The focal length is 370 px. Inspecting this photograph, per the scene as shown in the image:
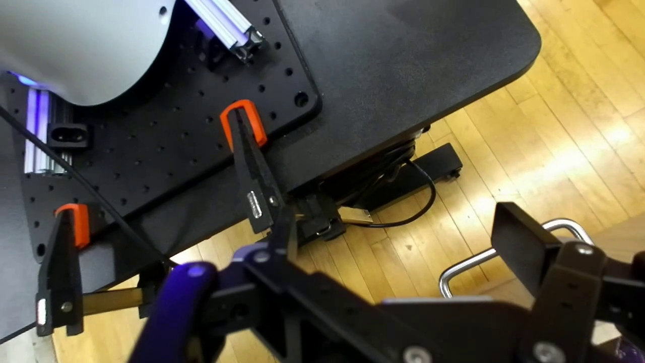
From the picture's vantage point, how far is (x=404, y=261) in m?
1.005

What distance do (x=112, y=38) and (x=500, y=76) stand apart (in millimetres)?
287

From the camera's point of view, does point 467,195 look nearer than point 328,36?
No

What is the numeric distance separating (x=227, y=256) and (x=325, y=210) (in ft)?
3.147

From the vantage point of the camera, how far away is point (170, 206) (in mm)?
318

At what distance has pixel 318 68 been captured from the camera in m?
0.290

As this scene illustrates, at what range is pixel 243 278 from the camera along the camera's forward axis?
0.111m

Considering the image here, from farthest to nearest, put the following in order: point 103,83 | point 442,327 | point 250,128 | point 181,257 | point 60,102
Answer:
point 181,257 > point 60,102 > point 103,83 > point 250,128 > point 442,327

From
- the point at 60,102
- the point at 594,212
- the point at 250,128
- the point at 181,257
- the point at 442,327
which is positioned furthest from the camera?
the point at 181,257

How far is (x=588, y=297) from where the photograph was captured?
84 millimetres

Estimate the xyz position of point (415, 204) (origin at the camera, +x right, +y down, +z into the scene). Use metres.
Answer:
(0.248, 0.075, 1.018)

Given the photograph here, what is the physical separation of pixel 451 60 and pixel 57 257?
0.339 metres

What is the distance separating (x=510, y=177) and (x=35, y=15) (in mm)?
980

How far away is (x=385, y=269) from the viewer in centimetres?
101.8

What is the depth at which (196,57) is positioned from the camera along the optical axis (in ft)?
1.034

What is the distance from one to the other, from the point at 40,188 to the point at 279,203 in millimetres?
265

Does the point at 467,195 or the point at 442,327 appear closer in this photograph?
the point at 442,327

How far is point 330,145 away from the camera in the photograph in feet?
0.914

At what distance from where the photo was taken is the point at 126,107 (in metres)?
0.334

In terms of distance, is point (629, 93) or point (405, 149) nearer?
point (405, 149)

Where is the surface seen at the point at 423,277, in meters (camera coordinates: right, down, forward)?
(0.260, 0.268, 0.982)

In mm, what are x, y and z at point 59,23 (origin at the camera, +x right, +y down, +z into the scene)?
(-189, -109, 261)

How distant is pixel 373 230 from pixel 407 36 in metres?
0.818
